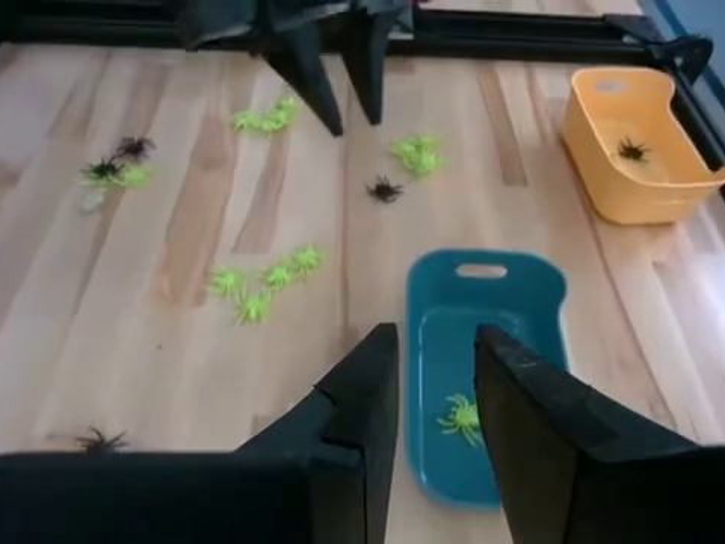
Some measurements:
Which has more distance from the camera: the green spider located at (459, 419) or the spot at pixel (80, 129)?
I think the spot at pixel (80, 129).

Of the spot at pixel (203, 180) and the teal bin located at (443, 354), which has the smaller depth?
That would be the teal bin located at (443, 354).

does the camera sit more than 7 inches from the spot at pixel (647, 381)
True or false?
true

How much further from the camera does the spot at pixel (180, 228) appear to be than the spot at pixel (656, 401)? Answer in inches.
3.4 inches, approximately.

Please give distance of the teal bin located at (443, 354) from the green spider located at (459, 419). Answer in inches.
1.8 inches or so.

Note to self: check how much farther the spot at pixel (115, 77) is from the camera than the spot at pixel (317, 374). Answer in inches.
Approximately 7.3 inches.

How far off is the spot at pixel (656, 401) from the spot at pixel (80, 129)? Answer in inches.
Close to 20.9 inches.

